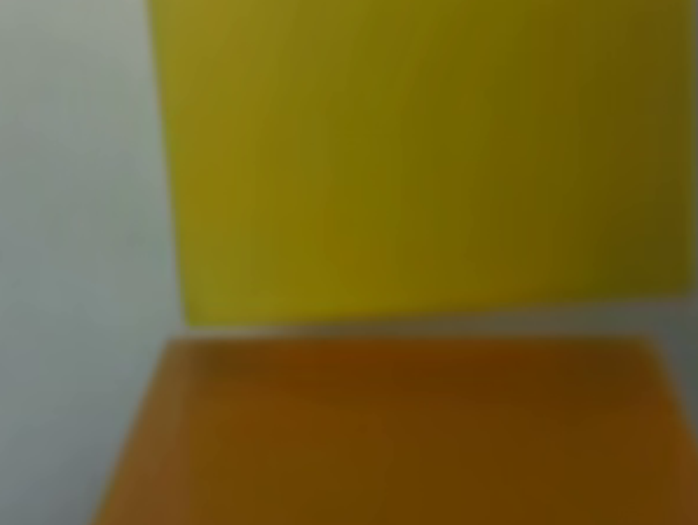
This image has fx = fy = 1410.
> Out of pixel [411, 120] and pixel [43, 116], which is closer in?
Pixel [411, 120].
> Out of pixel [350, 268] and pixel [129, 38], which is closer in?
Pixel [350, 268].
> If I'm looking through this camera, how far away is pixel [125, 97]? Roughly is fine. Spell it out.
Fifteen centimetres.
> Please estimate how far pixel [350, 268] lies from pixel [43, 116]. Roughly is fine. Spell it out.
Six centimetres.
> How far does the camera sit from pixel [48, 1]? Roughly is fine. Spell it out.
Fifteen centimetres.
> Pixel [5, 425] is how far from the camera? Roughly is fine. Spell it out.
Sixteen centimetres.
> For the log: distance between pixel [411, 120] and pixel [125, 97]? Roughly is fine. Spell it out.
Five centimetres.
